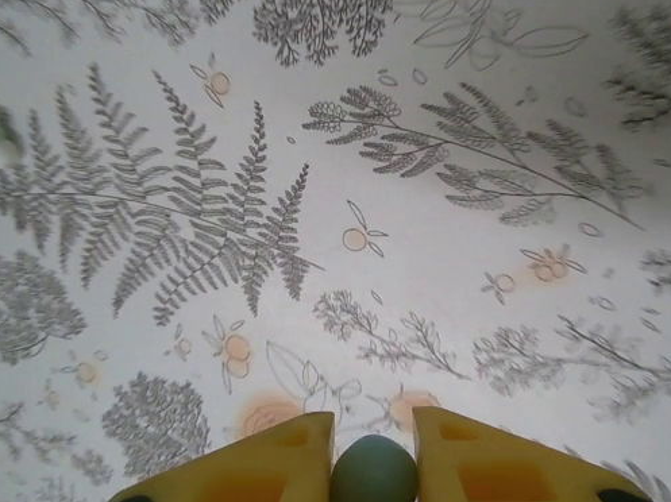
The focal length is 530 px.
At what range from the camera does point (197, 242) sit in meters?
0.21

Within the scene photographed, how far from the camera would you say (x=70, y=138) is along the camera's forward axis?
21.7 centimetres

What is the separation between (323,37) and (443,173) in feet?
0.20

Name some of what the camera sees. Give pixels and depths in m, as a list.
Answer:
- table (470, 181): 0.165 m

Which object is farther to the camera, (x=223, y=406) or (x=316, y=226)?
(x=223, y=406)

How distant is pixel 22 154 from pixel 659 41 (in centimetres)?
24.1

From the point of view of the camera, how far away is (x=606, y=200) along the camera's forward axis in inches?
5.97

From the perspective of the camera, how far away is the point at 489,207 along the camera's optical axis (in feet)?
0.54

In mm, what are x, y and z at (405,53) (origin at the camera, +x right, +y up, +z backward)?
(22, 63, -163)

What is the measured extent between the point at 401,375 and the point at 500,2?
12.6cm

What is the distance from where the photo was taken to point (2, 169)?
23.3 centimetres

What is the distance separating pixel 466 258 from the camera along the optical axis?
0.17 meters

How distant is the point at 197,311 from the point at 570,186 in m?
0.14

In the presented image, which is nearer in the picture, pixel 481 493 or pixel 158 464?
pixel 481 493

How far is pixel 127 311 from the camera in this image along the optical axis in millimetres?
226

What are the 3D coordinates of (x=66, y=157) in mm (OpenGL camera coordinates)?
(-110, 39, -220)

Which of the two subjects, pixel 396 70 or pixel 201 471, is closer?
pixel 201 471

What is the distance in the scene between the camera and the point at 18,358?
0.26 metres
